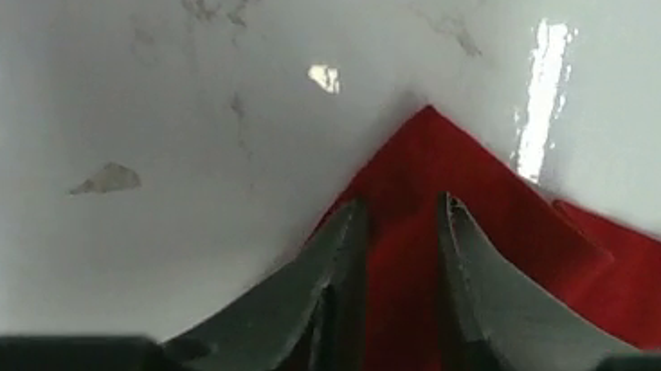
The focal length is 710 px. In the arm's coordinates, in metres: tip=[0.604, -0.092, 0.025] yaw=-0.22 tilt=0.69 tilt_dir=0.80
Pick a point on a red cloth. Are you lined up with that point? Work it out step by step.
Red cloth: pixel (652, 294)
Where the gripper would land if it went straight down: (391, 205)
Error right in the image ≈ 0.078 m
Error up in the image ≈ -0.042 m
Image right, in the arm's axes = (cos(yaw), sin(yaw)) = (cos(-0.22), sin(-0.22)) = (0.976, -0.218)
Image up, in the arm's axes = (-sin(yaw), cos(yaw)) = (0.218, 0.976)
Move = error right × image right + error up × image up = 0.078 × (0.976, -0.218) + (-0.042) × (0.218, 0.976) = (0.067, -0.058) m
Target = tip + move = (0.604, -0.092) + (0.067, -0.058) = (0.671, -0.150) m
Length of the move = √(0.067² + (-0.058)²) = 0.089 m
Lined up (within 0.02 m)? 0.089 ≥ 0.02, so no
